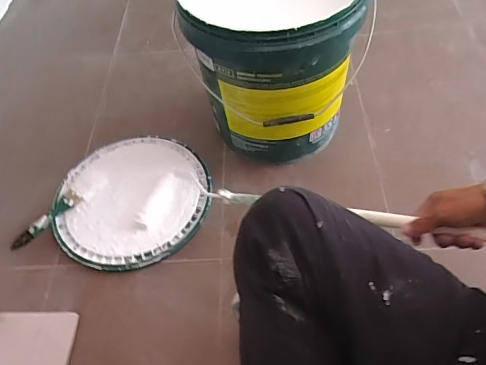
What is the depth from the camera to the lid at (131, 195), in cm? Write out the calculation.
Edges: (54, 201), (211, 201)
Real span across the view: about 30.4 cm
Span in the image = 211 - 54 = 157 px
Focal length: about 430 px
Depth = focal length * real span / span in the image = 430 * 30.4 / 157 = 83.3 cm
